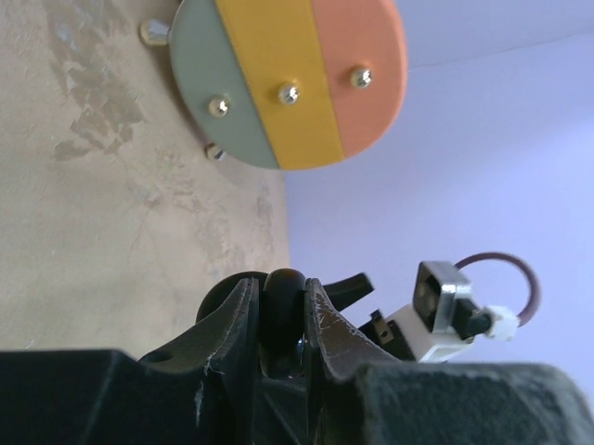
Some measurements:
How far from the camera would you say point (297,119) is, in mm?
397 mm
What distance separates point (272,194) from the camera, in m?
0.727 m
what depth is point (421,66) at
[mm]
803 mm
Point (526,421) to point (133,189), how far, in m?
0.346 m
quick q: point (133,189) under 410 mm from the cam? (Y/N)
Y
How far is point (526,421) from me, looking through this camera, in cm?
3.1 cm
